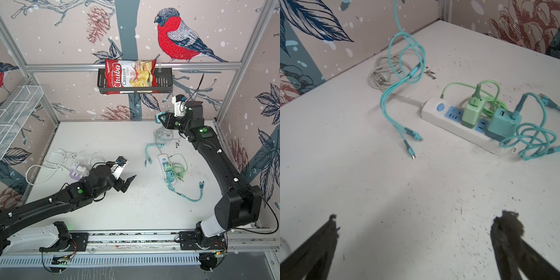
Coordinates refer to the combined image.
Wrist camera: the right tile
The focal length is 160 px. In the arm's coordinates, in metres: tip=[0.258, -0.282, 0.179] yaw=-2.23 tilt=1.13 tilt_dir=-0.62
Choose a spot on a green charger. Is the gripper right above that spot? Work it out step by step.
Green charger: at (473, 113)
Spot straight below the gripper: (421, 250)
Gap right in the image ≈ 0.103 m
Gap up in the image ≈ 0.179 m
Image right, in the arm's axes = (cos(yaw), sin(yaw)) = (cos(-2.23), sin(-2.23)) = (-0.612, -0.790)
Image up, in the arm's axes = (-sin(yaw), cos(yaw)) = (0.790, -0.612)
Move = gap right · image right + gap up · image up = 0.103 · (-0.612, -0.790) + 0.179 · (0.790, -0.612) = (0.078, -0.191) m
Target = tip + move = (0.258, -0.282) + (0.078, -0.191) = (0.336, -0.473) m
Distance to move = √(0.078² + (-0.191)²) = 0.206 m
Lined up (within 0.02 m)? 0.206 ≥ 0.02, so no
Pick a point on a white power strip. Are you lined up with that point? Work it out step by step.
White power strip: at (431, 113)
Spot straight below the gripper: (421, 250)
Gap right in the image ≈ 0.034 m
Gap up in the image ≈ 0.225 m
Image right, in the arm's axes = (cos(yaw), sin(yaw)) = (cos(-2.23), sin(-2.23)) = (-0.612, -0.790)
Image up, in the arm's axes = (-sin(yaw), cos(yaw)) = (0.790, -0.612)
Move = gap right · image right + gap up · image up = 0.034 · (-0.612, -0.790) + 0.225 · (0.790, -0.612) = (0.157, -0.165) m
Target = tip + move = (0.258, -0.282) + (0.157, -0.165) = (0.415, -0.447) m
Distance to move = √(0.157² + (-0.165)²) = 0.228 m
Lined up (within 0.02 m)? 0.228 ≥ 0.02, so no
